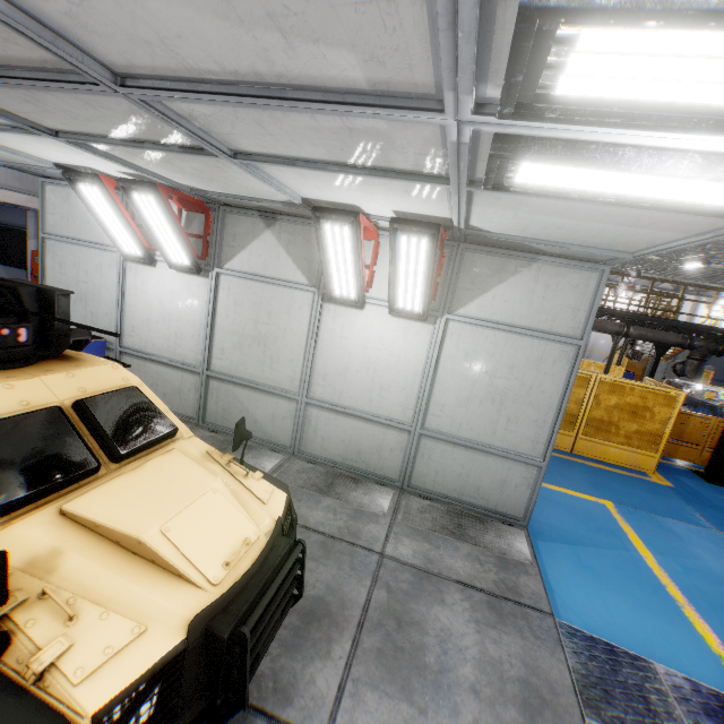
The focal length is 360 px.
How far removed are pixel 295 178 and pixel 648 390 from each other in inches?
393

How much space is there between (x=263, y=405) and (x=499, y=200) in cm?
505

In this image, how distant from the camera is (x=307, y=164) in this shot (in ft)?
9.75

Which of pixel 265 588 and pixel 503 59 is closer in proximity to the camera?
pixel 503 59

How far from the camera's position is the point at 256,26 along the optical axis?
4.61ft

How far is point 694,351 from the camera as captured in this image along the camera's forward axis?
13.0 metres

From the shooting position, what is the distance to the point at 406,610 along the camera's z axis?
3.75 meters

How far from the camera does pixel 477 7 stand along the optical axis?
1052mm

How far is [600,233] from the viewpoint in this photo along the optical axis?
11.5 feet

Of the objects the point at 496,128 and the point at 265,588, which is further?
the point at 265,588

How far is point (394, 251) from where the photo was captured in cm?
469

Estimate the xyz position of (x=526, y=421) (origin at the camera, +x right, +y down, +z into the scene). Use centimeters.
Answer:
(247, 89, 542)

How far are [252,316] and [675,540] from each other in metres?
8.49

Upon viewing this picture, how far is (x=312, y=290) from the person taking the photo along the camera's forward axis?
5895 mm

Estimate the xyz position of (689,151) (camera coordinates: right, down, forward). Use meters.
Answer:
(1.53, -0.98, 1.69)

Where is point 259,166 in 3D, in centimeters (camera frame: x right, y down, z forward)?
(-97, -185, 343)

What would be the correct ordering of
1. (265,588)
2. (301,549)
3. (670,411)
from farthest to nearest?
(670,411), (301,549), (265,588)

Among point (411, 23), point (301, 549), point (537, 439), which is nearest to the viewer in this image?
point (411, 23)

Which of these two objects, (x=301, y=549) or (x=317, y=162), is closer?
(x=301, y=549)

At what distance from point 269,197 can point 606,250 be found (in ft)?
13.8

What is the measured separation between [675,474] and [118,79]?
13.2 meters

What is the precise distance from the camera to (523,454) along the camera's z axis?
5508mm

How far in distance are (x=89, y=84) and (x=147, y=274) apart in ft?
17.0
